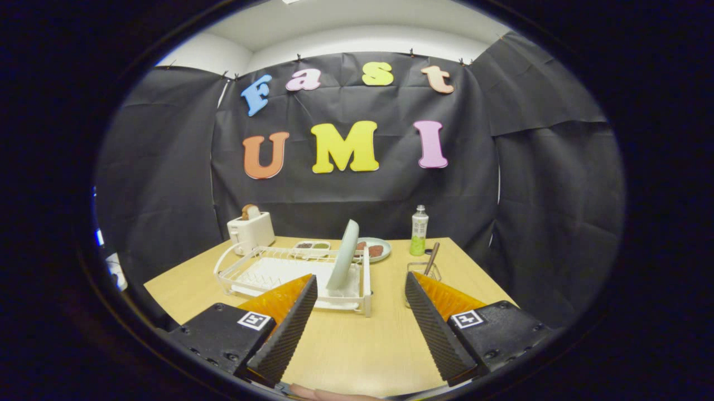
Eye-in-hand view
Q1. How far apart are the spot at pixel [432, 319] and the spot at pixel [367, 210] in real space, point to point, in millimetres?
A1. 835

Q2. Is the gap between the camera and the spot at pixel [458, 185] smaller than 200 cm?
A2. Yes.

